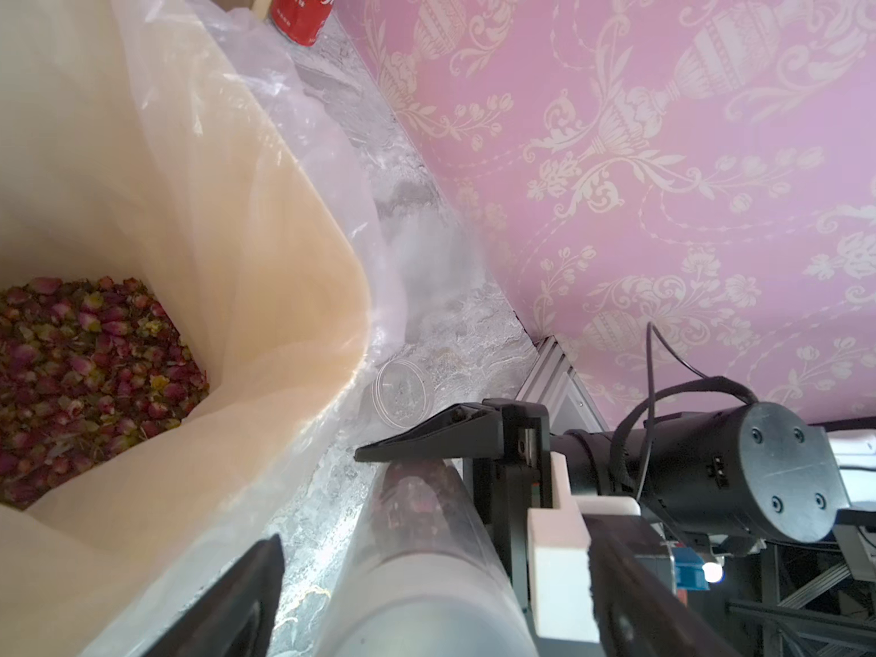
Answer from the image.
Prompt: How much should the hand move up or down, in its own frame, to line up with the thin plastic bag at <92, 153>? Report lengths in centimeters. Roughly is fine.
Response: Up 8 cm

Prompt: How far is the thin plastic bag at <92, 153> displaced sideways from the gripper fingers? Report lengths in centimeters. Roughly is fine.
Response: Left 19 cm

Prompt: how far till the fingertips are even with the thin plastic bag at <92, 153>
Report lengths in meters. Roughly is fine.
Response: ~0.17 m

